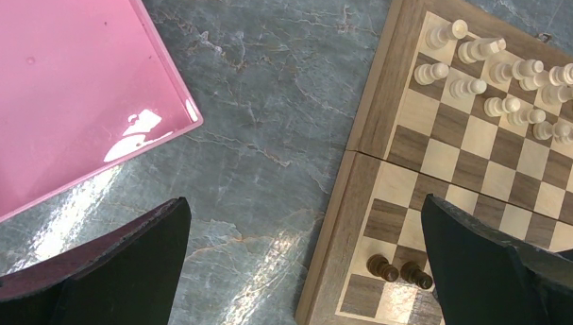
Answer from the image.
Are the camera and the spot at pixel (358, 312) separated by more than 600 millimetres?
no
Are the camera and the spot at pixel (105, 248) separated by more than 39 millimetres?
yes
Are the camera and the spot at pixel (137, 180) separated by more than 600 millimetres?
no
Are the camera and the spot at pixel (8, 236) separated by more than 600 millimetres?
no
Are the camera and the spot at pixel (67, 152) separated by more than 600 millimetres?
no
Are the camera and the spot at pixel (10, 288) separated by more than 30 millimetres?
yes
